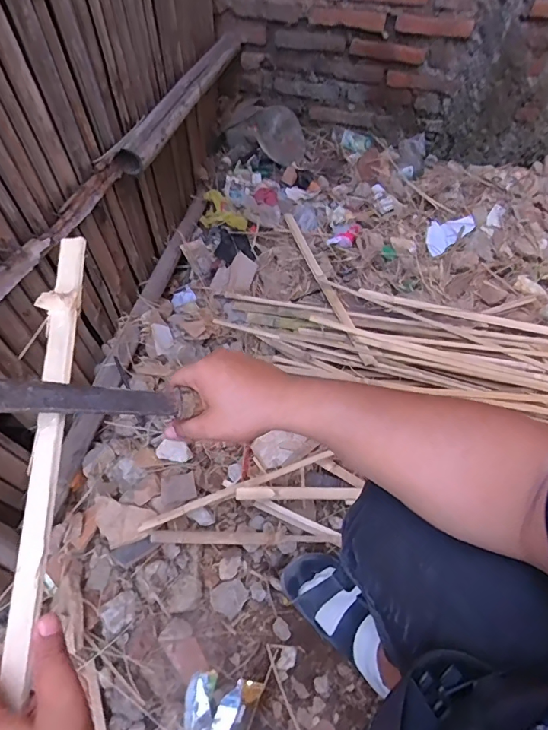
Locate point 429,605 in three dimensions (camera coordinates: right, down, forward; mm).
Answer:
(135, 209, 382)

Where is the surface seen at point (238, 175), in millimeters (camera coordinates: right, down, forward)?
(-105, -565, 1307)

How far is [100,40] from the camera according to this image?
769 millimetres

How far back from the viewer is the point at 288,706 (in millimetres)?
638

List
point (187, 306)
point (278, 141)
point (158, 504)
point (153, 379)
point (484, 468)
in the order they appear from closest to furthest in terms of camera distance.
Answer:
point (484, 468), point (158, 504), point (153, 379), point (187, 306), point (278, 141)

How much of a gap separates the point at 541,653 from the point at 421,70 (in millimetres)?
1447

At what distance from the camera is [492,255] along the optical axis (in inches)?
45.79

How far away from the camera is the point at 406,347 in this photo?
92.4 centimetres

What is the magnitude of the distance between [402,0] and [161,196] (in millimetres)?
828

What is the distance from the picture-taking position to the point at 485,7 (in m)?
1.140

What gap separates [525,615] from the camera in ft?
1.133

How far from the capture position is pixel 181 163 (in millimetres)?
1165

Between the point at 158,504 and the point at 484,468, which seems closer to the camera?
the point at 484,468

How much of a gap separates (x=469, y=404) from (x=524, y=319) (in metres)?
0.781

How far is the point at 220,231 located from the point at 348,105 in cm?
61.8

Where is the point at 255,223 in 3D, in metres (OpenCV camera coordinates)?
(-0.050, -0.382, 1.182)

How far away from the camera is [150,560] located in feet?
2.339

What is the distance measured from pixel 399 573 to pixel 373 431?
0.471 ft

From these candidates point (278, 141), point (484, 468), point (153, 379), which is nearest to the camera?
point (484, 468)

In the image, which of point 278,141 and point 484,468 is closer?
point 484,468

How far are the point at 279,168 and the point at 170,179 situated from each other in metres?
0.375

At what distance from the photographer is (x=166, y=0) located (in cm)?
95.7

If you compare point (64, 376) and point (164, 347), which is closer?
point (64, 376)
